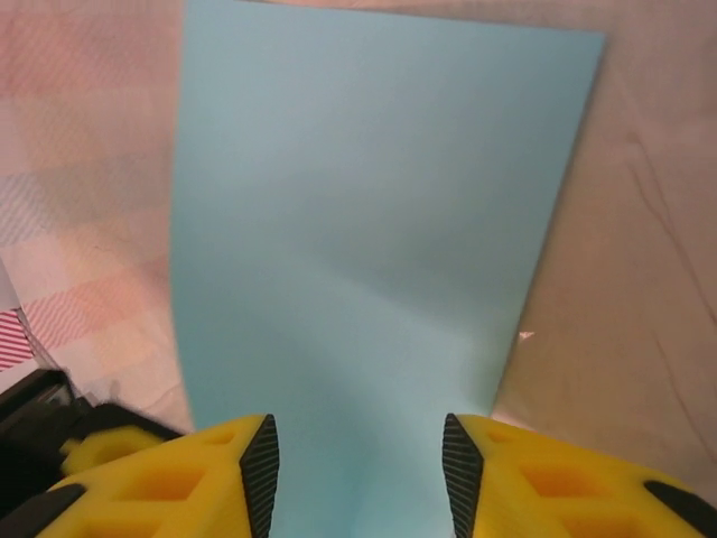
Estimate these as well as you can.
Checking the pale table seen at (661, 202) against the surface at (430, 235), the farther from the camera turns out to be the surface at (430, 235).
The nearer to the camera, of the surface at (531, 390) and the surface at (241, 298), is the surface at (531, 390).
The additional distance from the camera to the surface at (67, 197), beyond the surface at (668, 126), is 7.6 inches.
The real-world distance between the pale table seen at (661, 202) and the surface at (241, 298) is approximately 5.0 inches.
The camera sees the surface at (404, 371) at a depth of 4.5 inches.
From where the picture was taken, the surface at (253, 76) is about 4.5 inches away.
